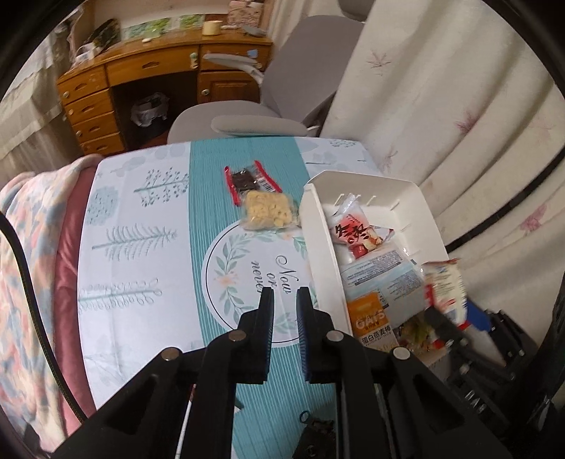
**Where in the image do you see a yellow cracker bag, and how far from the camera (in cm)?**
column 268, row 210, 33.1 centimetres

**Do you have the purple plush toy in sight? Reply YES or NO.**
NO

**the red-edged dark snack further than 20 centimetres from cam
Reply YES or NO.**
YES

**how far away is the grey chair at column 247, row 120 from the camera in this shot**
42.8 centimetres, roughly.

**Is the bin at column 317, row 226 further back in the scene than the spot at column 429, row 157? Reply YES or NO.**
NO

